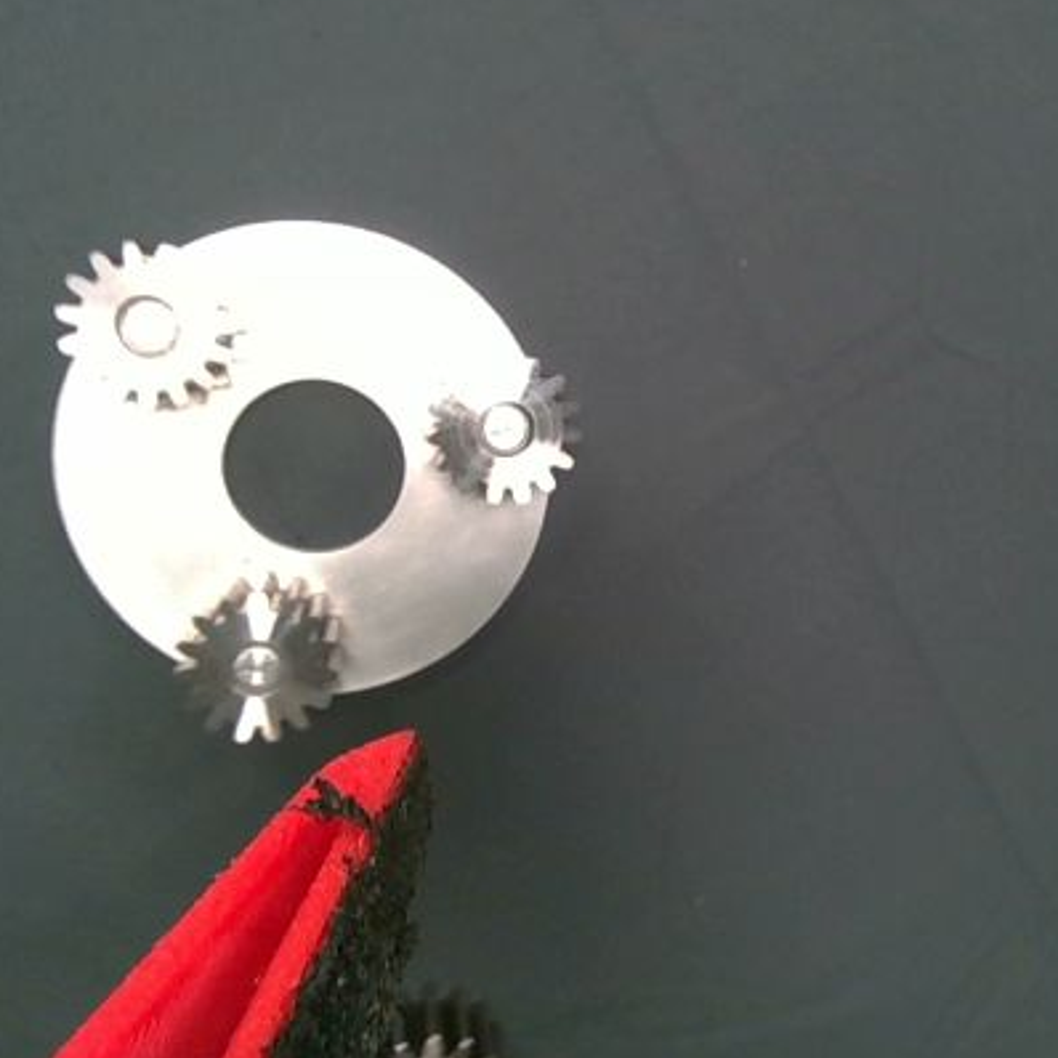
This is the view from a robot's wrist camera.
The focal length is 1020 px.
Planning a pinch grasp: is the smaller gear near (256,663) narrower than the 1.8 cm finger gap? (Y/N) N
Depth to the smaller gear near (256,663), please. 27.9 cm
